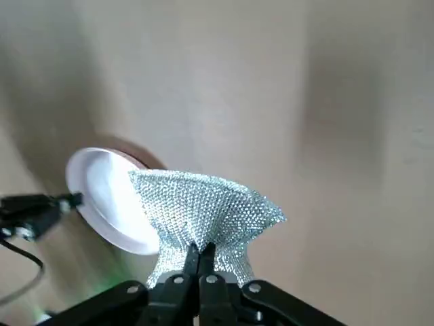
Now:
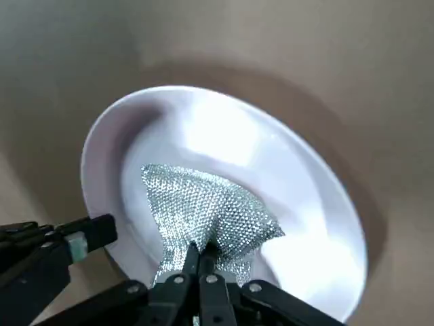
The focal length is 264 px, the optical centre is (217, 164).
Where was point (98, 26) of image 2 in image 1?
[78, 113]
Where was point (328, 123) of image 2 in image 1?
[161, 167]
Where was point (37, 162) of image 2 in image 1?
[41, 161]
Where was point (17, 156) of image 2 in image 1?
[28, 155]
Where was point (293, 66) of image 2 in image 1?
[148, 147]
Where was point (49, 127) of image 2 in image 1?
[50, 145]
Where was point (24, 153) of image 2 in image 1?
[33, 155]
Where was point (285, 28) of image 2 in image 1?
[144, 135]
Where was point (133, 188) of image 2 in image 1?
[93, 180]
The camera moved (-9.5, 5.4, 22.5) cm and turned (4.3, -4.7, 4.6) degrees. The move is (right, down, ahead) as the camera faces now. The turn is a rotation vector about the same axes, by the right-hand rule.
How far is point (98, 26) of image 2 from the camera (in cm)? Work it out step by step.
Match in image 1: (78, 113)
Lens distortion: small
With the camera's turn undone = (78, 113) rotated by (-4.3, 4.7, -4.6) degrees = (103, 145)
Parallax in y = 145 - 26 = 119 px
Pixels from centre = 145 - 164 = -19 px
Depth = (focal length * move down - pixels from centre * move ahead) / parallax = (264 * 5.4 - (-19) * 22.5) / 119 = (1425.6 - (-427.5)) / 119 = 1853.1 / 119 = 15.6 cm
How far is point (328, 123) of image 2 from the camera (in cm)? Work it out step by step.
Match in image 1: (161, 167)
Lens distortion: small
With the camera's turn undone = (161, 167) rotated by (-4.3, 4.7, -4.6) degrees = (184, 190)
Parallax in x = 184 - 328 = -144 px
Pixels from centre = 184 - 217 = -33 px
Depth = (focal length * move right - pixels from centre * move ahead) / parallax = (264 * (-9.5) - (-33) * 22.5) / (-144) = (-2508 - (-742.5)) / (-144) = -1765.5 / (-144) = 12.3 cm
